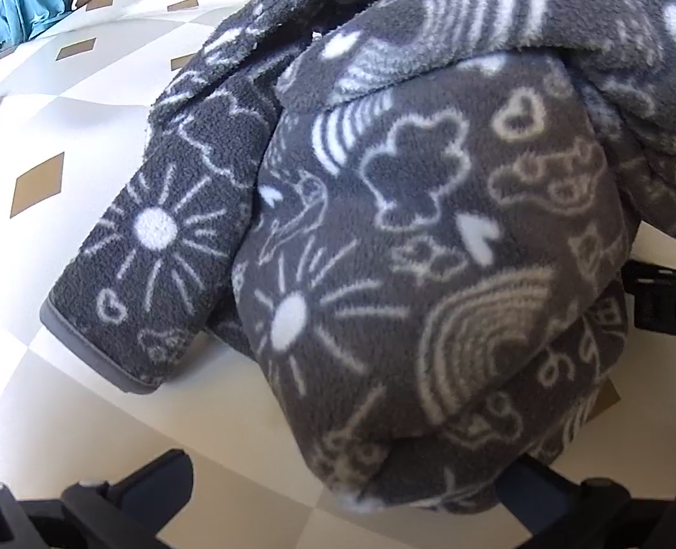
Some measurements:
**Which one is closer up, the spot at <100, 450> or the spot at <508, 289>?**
the spot at <508, 289>

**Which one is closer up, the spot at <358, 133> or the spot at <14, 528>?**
the spot at <14, 528>

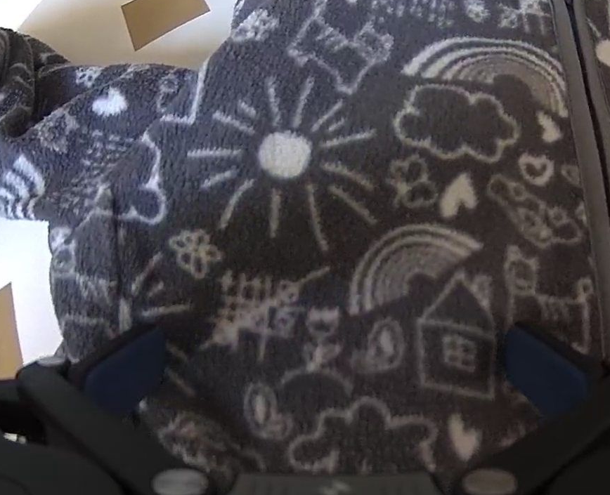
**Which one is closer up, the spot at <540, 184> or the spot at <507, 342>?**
the spot at <507, 342>

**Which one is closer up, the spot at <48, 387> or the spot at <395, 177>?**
the spot at <48, 387>

